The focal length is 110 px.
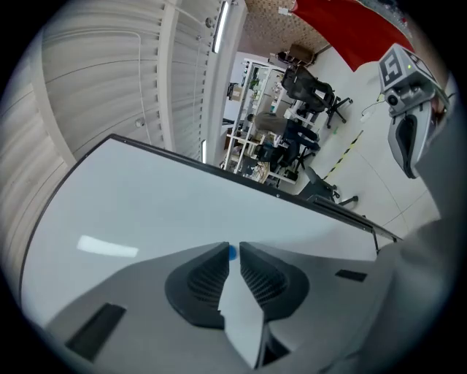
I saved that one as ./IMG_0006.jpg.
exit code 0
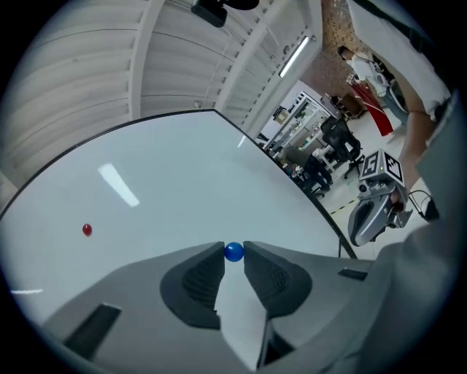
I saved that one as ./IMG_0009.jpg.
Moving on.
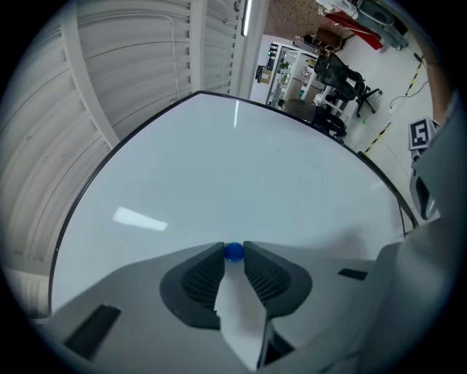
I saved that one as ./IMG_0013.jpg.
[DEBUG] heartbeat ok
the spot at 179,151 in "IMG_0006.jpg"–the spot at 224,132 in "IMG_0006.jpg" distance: 2.1 m
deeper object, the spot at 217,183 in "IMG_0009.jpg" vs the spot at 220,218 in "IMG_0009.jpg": The spot at 217,183 in "IMG_0009.jpg"
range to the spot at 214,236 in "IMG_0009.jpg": 0.2 m
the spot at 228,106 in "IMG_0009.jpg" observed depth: 2.7 m
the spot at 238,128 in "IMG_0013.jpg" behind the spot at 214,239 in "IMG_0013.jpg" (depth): 0.1 m
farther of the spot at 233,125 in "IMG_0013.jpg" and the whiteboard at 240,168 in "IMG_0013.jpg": The spot at 233,125 in "IMG_0013.jpg"
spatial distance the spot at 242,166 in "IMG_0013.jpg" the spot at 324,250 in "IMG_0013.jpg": 0.2 m
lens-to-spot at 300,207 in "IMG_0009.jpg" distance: 0.4 m
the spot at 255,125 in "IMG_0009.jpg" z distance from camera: 4.3 m
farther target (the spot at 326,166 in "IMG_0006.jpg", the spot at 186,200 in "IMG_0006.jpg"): The spot at 326,166 in "IMG_0006.jpg"
